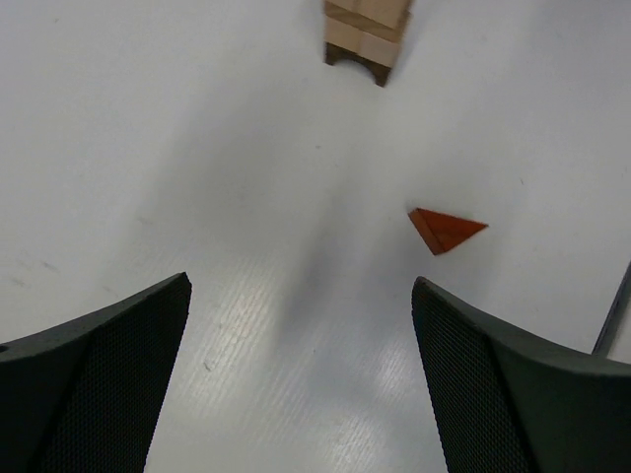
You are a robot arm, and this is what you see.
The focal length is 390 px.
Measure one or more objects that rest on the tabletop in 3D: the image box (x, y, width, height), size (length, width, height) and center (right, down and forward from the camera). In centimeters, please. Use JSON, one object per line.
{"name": "red triangular block", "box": [408, 209, 80, 46], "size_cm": [6.1, 3.1, 1.6], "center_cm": [10.5, -0.1, 31.1]}

